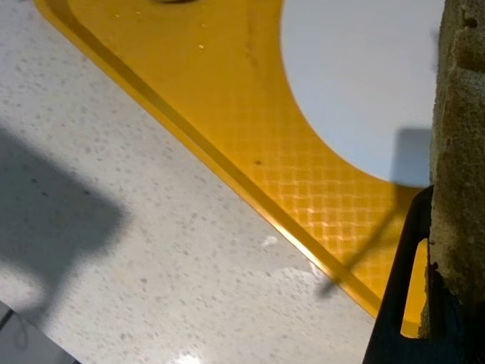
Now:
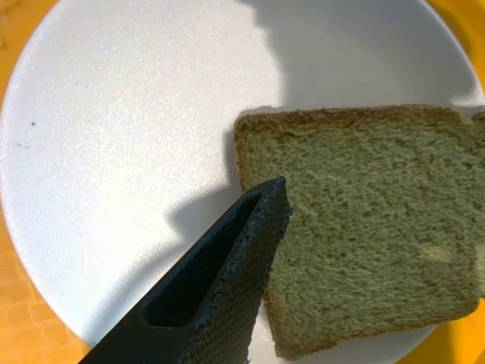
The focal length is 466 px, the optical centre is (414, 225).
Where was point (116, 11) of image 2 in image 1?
out of view
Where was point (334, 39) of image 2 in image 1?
out of view
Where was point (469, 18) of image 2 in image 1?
out of view
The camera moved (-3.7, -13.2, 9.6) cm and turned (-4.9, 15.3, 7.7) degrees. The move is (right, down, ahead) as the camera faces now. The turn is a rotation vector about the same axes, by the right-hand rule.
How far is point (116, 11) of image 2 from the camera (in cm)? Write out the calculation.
In image 1: out of view, so can't triangulate
Depth ≈ 16.8 cm
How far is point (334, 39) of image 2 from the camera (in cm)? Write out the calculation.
In image 1: out of view, so can't triangulate
Depth ≈ 20.1 cm
